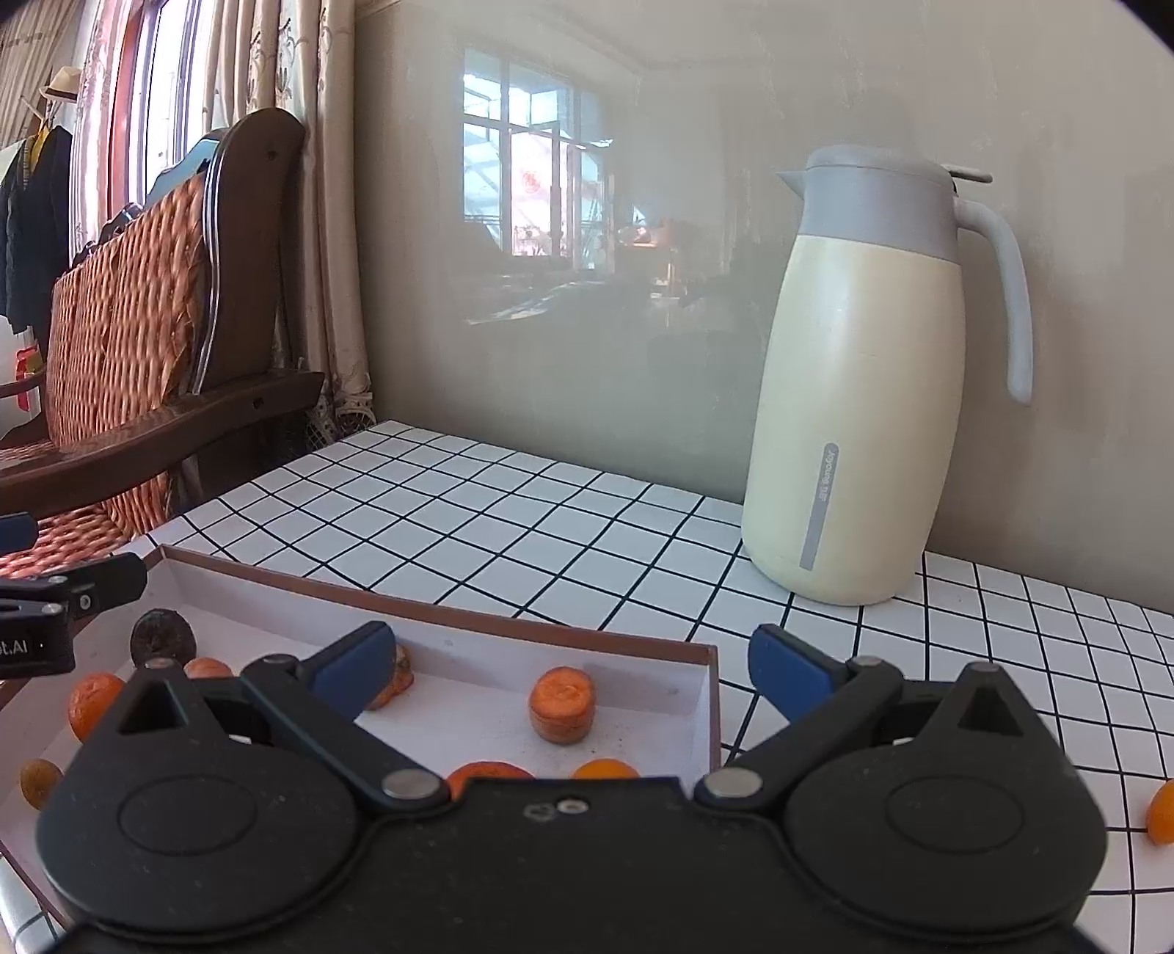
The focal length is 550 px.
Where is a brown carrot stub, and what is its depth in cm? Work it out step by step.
Location: (560, 697)
Edge pixels: (529, 705), (595, 705)
Apparent size = 595 - 529 = 66 px
Actual size ≈ 2.8 cm
Distance from the camera = focal length · actual size / apparent size = 550 · 2.8 / 66 = 23.3 cm
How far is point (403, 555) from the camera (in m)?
0.366
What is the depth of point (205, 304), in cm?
49.2
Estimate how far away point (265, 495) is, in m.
0.443
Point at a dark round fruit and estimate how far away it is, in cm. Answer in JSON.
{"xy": [161, 630], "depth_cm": 23.0}
